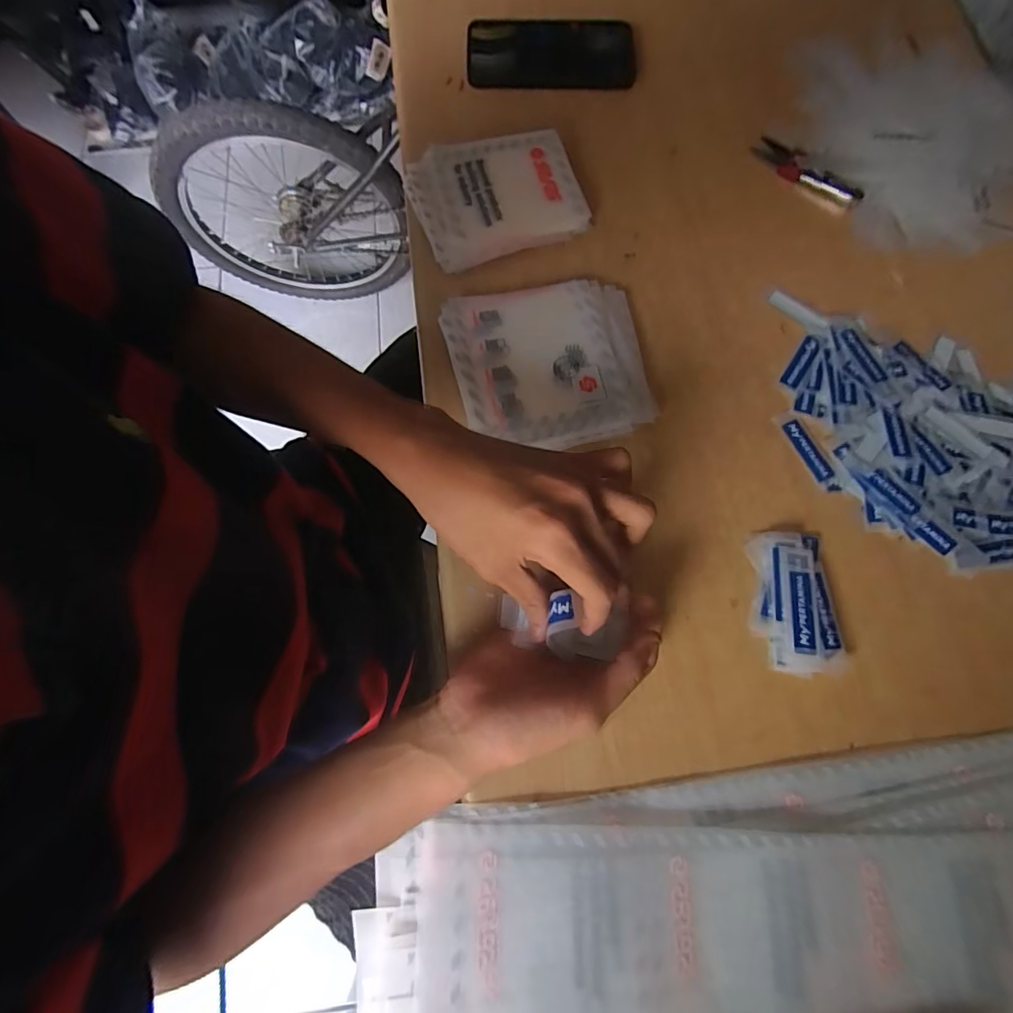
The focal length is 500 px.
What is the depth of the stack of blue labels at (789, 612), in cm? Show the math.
Edge pixels: (771, 530), (806, 675)
True size across the view ≈ 10.0 cm
Apparent size = sqrt((806 - 771)^2 + (675 - 530)^2) = 149 px
Distance from the camera = focal length * true size / apparent size = 500 * 10.0 / 149 = 33.6 cm
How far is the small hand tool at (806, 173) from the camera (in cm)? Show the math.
Edge pixels: (755, 145), (860, 201)
True size across the view ≈ 10.5 cm
Apparent size = sqrt((860 - 755)^2 + (201 - 145)^2) = 119 px
Distance from the camera = focal length * true size / apparent size = 500 * 10.5 / 119 = 44.1 cm
